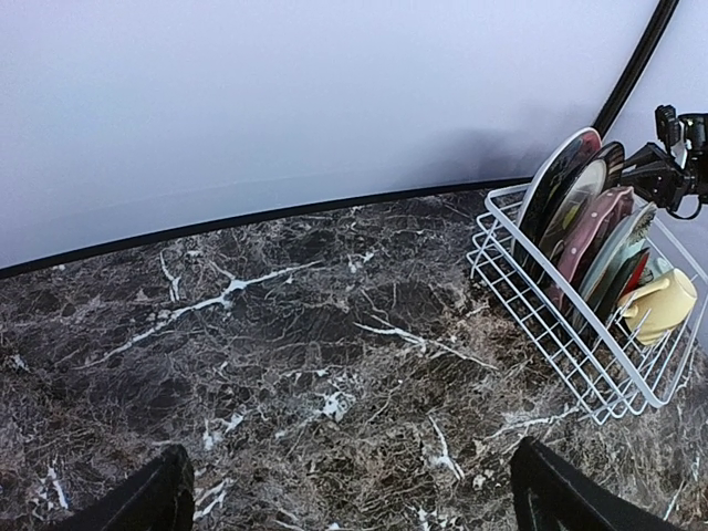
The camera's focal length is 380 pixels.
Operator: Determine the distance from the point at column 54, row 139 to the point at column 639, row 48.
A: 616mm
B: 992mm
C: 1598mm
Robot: B
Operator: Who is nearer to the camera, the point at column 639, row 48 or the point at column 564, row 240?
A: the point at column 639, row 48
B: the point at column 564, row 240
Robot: B
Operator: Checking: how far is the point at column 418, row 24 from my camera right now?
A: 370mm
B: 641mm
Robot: A
